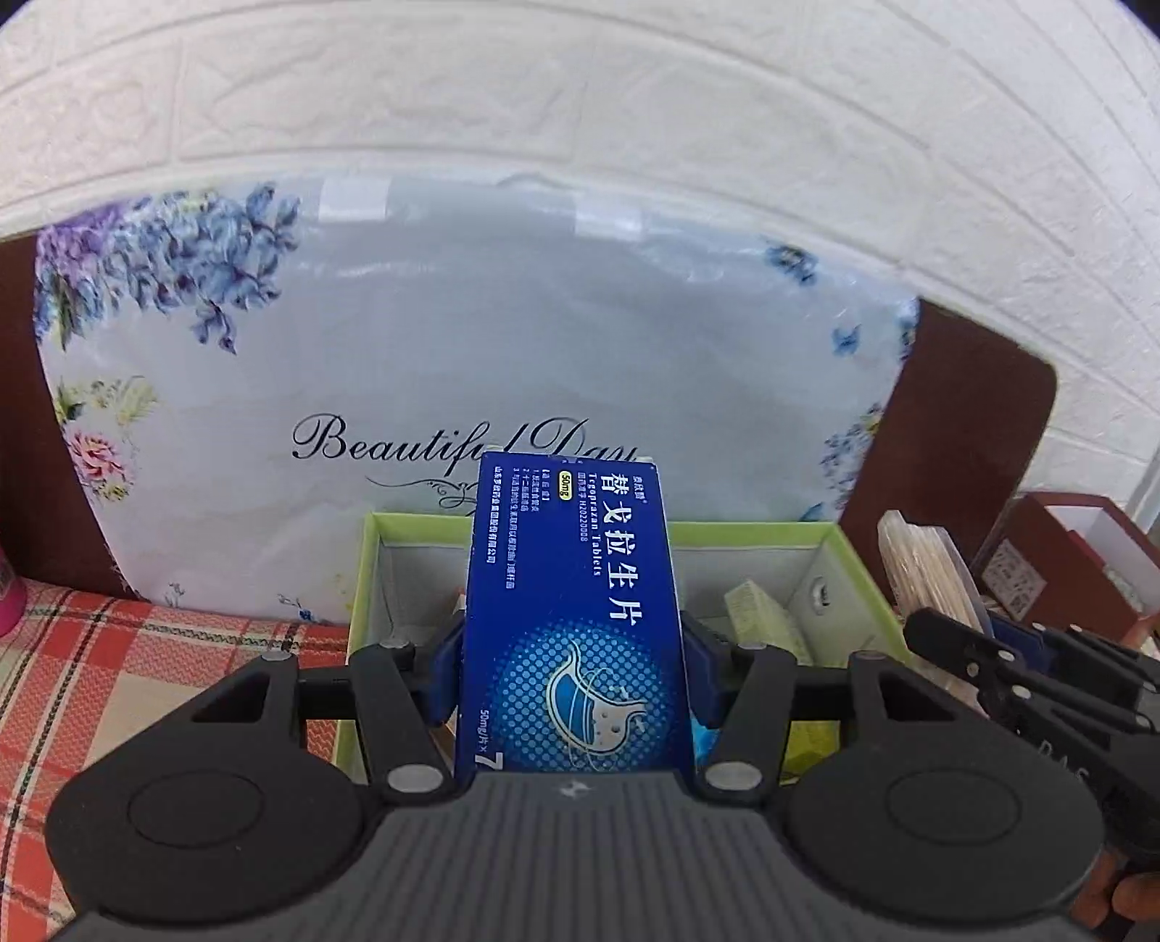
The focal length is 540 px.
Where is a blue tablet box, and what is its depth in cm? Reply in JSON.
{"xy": [573, 617], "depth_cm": 12.2}
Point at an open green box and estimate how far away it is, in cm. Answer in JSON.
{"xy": [856, 566], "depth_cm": 29.2}
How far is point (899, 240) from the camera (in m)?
0.247
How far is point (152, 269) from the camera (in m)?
0.176
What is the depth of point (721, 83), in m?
0.191
